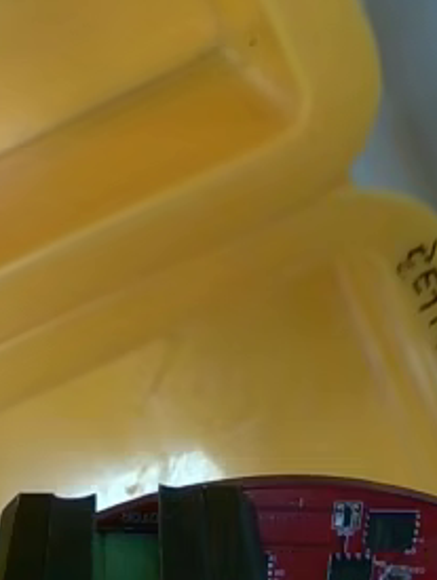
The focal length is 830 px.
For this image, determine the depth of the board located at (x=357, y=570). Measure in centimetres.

11.8 centimetres.

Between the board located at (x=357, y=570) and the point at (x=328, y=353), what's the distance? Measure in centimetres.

Roughly 15.1 centimetres in a straight line.

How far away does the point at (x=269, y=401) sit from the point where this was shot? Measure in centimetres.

I'd estimate 27.1 centimetres.

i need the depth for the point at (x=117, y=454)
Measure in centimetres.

That's 27.2 centimetres.

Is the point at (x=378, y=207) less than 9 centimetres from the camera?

No.

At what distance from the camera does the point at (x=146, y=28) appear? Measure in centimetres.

21.1 centimetres or so.

